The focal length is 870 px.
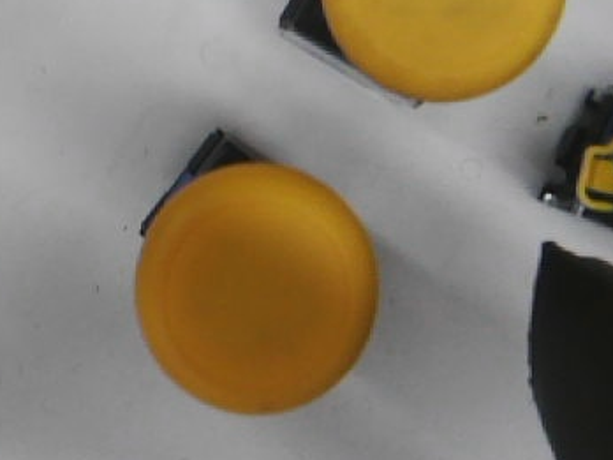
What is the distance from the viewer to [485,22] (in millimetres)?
132

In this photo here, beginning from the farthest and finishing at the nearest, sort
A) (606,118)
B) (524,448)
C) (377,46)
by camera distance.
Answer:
(524,448) → (606,118) → (377,46)

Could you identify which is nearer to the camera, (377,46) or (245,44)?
(377,46)

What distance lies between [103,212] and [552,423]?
0.120 m

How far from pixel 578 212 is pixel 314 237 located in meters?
0.081

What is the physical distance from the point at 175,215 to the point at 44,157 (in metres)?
0.080

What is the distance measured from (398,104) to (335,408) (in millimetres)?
74

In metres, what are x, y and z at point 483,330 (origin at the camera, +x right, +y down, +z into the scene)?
(0.042, 0.023, 0.218)

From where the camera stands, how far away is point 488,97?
0.210 metres

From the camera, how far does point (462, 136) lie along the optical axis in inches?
8.29

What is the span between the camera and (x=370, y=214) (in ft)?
0.692

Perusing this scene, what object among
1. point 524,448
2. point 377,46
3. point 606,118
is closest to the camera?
point 377,46

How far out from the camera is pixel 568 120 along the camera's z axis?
21.3 cm

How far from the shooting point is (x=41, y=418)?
21.0cm

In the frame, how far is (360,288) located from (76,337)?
0.097m

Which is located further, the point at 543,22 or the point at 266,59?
the point at 266,59

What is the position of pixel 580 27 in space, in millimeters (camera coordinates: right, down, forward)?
(65, -48, 209)

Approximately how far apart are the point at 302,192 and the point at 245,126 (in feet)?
0.243

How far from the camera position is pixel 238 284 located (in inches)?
5.27

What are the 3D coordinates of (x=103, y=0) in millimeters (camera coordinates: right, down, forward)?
(-48, -53, 196)

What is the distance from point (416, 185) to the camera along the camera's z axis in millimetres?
211

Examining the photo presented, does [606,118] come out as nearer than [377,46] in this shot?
No

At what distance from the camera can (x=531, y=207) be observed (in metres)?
0.215
